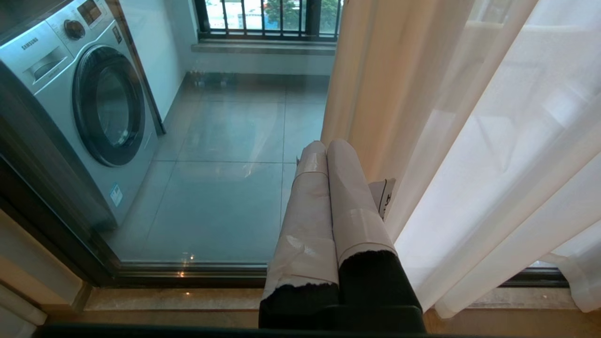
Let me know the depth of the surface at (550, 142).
50.8cm
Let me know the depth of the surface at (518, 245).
68.7cm
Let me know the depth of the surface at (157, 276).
92.5cm
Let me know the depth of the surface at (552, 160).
51.8cm
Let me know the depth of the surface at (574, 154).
50.0cm
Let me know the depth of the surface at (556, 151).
50.8cm
